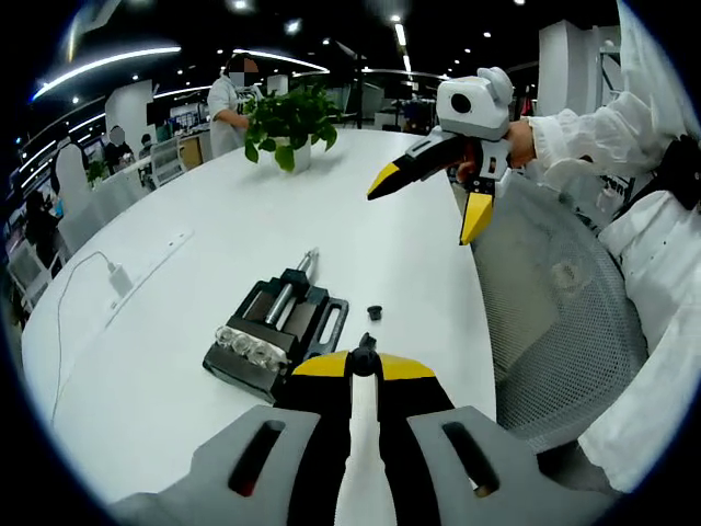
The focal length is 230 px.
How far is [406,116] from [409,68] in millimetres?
1858

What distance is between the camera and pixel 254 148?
61.2 centimetres

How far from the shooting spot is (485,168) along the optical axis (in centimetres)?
19.8

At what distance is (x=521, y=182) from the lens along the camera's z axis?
1.082 feet

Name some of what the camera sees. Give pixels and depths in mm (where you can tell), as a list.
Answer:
- grey mesh chair (559,330)
- stopper (362,359): 124 mm

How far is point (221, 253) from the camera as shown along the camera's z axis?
368mm

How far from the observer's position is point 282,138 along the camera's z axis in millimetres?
611

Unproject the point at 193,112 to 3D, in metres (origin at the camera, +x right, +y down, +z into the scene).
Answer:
(-4.090, -3.516, 3.757)

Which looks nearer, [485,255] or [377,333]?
[377,333]

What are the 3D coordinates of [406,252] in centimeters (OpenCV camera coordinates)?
(8.0, -0.5, 38.9)

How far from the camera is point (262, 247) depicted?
0.387 metres

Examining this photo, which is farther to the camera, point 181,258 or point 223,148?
point 223,148

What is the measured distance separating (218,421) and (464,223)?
304mm

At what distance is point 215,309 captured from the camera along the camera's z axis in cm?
26.8

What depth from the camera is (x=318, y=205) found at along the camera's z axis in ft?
1.716

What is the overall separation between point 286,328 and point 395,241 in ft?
0.835

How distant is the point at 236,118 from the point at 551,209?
150.9 centimetres

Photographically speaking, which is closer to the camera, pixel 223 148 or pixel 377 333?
pixel 377 333
